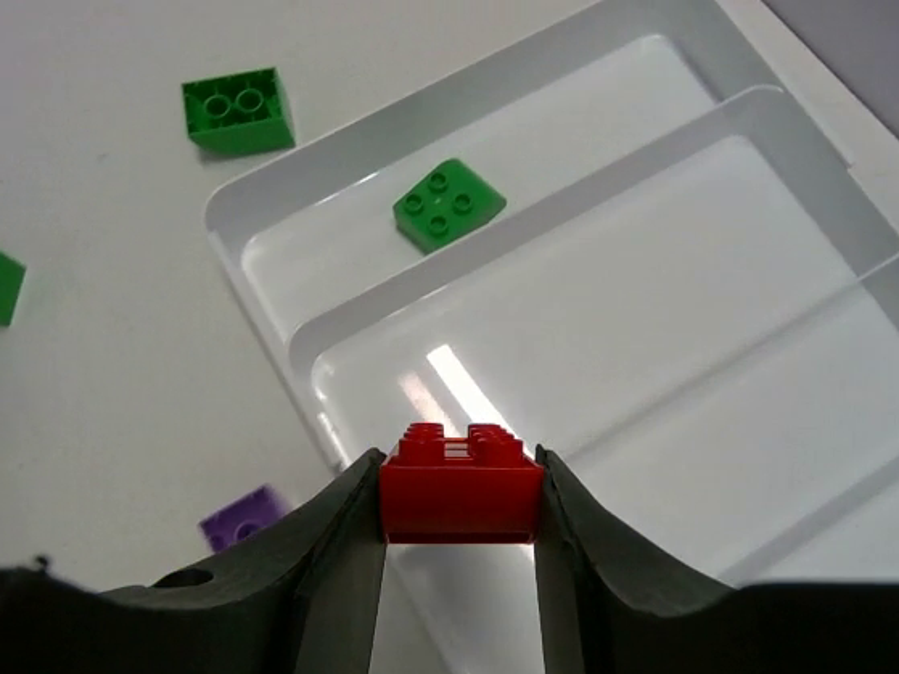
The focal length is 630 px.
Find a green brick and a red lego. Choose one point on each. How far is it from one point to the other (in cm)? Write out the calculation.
Green brick: pixel (451, 201), depth ≈ 29.8 cm
Red lego: pixel (468, 489), depth ≈ 12.8 cm
Difference across the image ≈ 11.2 cm
Depth difference = 29.8 - 12.8 = 17.0 cm
Total distance = sqrt(difference across the image^2 + depth difference^2) = sqrt(11.2^2 + 17.0^2) = 20.4 cm
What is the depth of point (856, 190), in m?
0.288
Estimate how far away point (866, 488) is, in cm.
28.7
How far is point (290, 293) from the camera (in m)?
0.305
